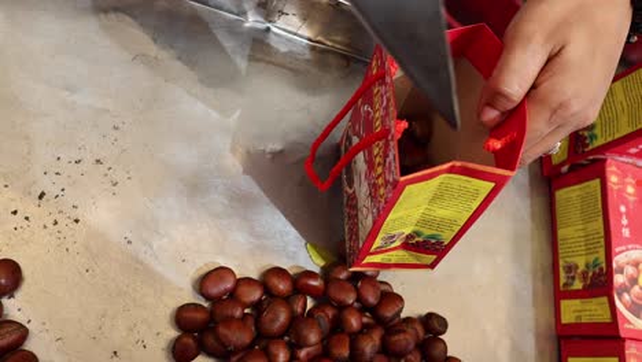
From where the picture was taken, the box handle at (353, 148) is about seven hundred seven millimetres away.
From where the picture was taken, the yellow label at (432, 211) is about six hundred eighty-one millimetres away.
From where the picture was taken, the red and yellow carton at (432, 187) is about six hundred forty-nine millimetres away.
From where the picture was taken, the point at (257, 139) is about eight hundred one millimetres away.
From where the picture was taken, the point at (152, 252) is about seven hundred thirty-one millimetres away.
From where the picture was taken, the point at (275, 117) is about eight hundred eighteen millimetres away.
